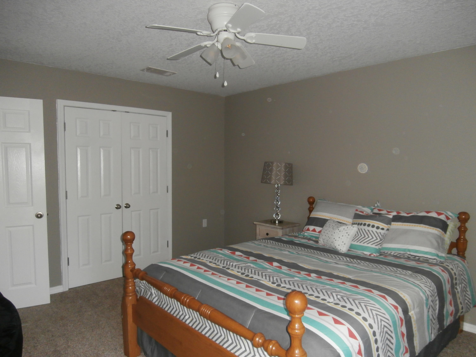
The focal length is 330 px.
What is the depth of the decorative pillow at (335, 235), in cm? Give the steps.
Endpoints: (322, 228), (352, 240)
Real size ~ 28.5 cm
Size in the image = sqrt((352 - 322)**2 + (240 - 228)**2) = 32 px
Distance from the camera = focal length * real size / size in the image = 330 * 28.5 / 32 = 293.9 cm
